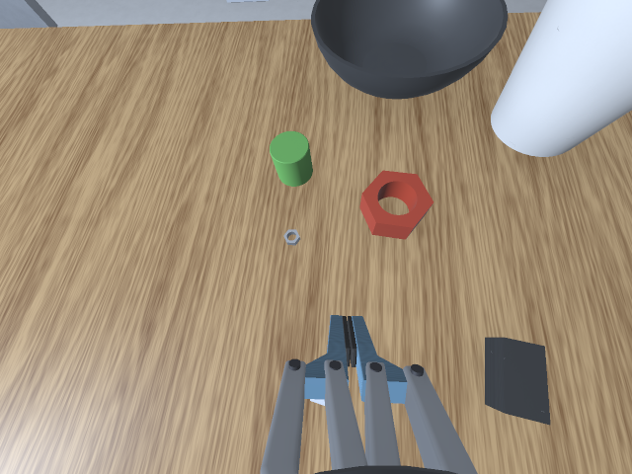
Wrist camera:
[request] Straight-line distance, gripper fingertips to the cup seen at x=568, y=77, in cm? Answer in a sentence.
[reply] The distance separating the cup seen at x=568, y=77 from the fingertips is 18 cm.
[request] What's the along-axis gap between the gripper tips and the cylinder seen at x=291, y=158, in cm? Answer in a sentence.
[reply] Ignoring sideways offset, the cylinder seen at x=291, y=158 is ahead of the fingertips along the gripper's pointing direction by 5 cm.
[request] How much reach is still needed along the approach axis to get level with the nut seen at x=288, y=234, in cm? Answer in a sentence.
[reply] The forward offset of the nut seen at x=288, y=234 from the gripper's fingertips along the tool axis is 5 cm.
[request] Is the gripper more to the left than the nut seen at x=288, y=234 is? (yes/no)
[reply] no
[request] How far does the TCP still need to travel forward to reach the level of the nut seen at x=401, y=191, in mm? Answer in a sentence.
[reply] Measured along the approach axis, the fingertips are short of the nut seen at x=401, y=191 by 58 mm.
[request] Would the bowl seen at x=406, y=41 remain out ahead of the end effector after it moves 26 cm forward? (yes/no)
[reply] no
